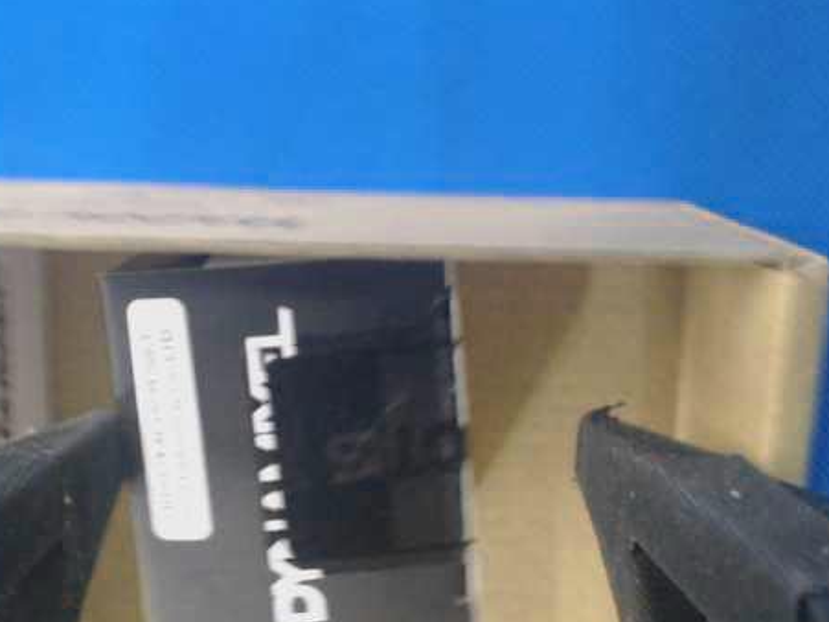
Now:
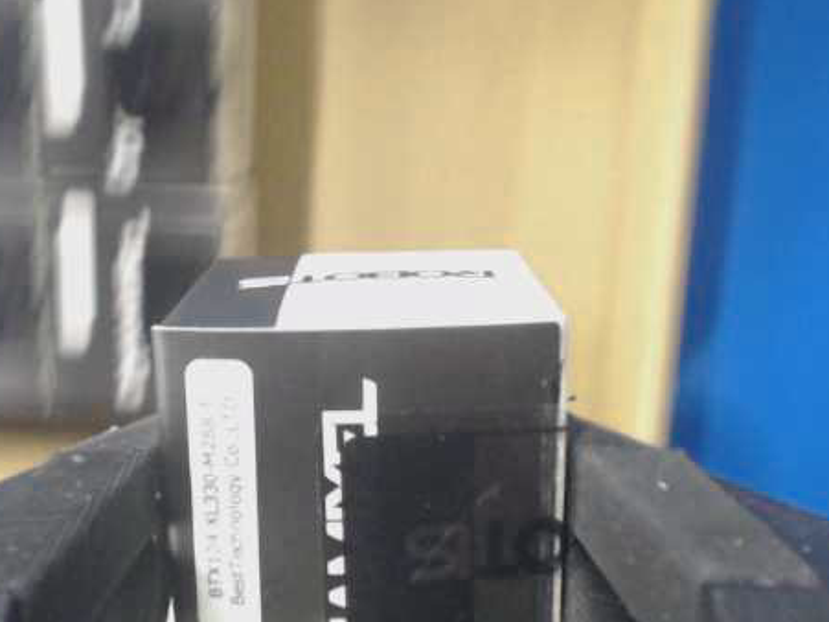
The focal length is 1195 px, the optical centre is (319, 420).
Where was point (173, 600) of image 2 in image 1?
moved
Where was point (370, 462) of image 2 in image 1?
moved
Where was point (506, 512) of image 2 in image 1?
moved
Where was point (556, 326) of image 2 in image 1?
moved
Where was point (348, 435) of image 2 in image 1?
moved
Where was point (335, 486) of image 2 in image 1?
moved
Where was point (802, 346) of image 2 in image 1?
out of view
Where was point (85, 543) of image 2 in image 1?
on the gripper
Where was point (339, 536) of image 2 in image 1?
moved
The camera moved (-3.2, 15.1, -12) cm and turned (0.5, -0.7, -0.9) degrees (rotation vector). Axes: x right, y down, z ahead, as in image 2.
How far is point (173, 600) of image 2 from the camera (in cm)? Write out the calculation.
Match in image 1: it moved, so can't triangulate
Depth by eye ≈ 14.1 cm
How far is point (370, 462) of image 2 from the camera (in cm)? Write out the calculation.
Match in image 1: it moved, so can't triangulate
Depth by eye ≈ 13.3 cm
